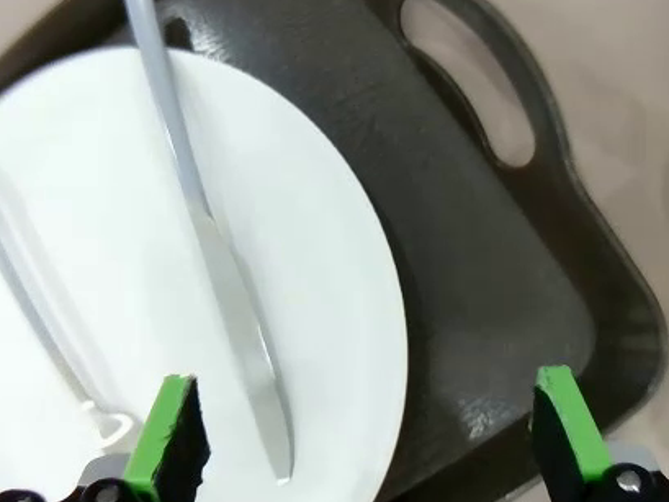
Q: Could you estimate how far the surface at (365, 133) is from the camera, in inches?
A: 9.7 inches
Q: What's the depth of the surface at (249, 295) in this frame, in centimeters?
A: 23.7 centimeters
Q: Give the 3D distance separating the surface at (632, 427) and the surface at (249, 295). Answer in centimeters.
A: 17.0 centimeters
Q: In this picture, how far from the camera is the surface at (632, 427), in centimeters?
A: 22.2 centimeters
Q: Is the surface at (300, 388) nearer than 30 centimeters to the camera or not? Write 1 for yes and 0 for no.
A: 1
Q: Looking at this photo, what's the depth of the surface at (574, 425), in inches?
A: 4.3 inches
